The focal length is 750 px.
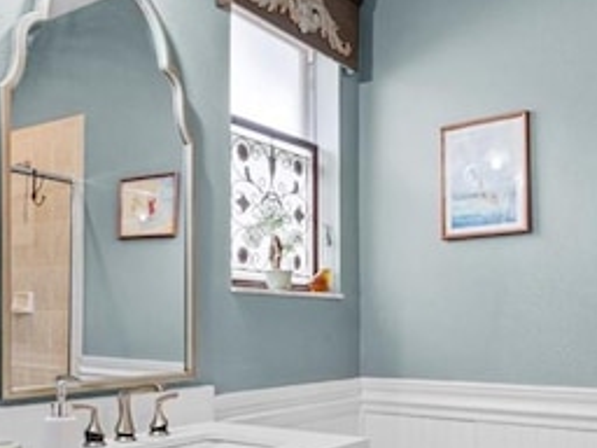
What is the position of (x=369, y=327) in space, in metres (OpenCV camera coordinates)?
(0.26, 0.40, 2.82)

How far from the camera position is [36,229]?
5.44 feet

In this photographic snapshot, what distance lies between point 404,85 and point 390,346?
3.15 ft

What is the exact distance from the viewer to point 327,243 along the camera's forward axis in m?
2.78

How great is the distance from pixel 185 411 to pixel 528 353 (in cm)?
117

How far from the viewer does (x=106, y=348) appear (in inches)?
71.3

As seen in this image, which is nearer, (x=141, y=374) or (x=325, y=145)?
(x=141, y=374)

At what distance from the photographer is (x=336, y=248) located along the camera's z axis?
277 centimetres

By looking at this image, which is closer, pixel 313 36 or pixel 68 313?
pixel 68 313

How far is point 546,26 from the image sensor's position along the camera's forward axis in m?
2.56

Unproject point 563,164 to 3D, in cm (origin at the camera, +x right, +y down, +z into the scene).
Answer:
(84, -18, 248)

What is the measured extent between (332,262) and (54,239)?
4.17ft

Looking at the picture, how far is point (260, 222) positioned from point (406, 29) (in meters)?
0.94

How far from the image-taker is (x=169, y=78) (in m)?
2.06

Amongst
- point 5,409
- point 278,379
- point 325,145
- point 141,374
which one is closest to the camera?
point 5,409

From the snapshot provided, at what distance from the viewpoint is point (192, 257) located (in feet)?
6.81

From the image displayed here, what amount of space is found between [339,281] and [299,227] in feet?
0.80

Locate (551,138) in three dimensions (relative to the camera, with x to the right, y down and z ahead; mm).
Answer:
(812, -264, 2513)

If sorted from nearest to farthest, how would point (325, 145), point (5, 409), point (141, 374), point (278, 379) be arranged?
point (5, 409), point (141, 374), point (278, 379), point (325, 145)

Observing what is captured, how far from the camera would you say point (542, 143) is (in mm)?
2528

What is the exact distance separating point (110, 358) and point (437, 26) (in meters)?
1.71

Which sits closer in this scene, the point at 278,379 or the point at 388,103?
the point at 278,379

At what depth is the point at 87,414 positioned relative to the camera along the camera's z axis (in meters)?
1.72
